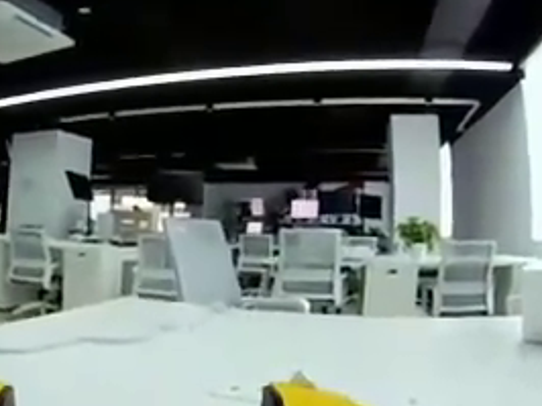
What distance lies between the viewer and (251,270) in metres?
5.21

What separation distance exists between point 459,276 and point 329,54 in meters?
2.38

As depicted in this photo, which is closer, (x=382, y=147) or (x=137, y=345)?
(x=137, y=345)

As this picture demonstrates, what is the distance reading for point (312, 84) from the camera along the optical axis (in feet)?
15.64

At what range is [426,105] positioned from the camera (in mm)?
5242

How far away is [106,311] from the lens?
0.91 meters

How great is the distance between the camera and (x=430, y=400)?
47.9 cm

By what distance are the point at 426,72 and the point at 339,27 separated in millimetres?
1473

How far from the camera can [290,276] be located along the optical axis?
3121mm

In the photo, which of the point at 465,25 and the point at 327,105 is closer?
the point at 465,25

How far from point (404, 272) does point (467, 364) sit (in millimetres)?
2503

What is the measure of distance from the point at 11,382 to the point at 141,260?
10.711 feet

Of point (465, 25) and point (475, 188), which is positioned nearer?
point (465, 25)

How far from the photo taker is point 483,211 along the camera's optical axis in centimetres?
487.4

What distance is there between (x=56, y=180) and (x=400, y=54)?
393.0 cm

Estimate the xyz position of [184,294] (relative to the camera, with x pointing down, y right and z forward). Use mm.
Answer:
(297, -271, 1345)

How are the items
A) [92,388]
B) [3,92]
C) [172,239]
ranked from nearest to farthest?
[92,388] → [172,239] → [3,92]

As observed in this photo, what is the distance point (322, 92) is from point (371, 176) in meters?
1.31

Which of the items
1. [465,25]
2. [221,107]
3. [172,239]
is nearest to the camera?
[172,239]

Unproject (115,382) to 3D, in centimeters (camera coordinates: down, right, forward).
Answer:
(23.4, -18.7, 49.1)

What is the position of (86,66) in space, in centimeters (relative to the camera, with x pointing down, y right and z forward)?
(-143.5, -184.5, 397.6)

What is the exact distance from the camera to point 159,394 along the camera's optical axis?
0.47 m

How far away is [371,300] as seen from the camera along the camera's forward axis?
297.5 centimetres
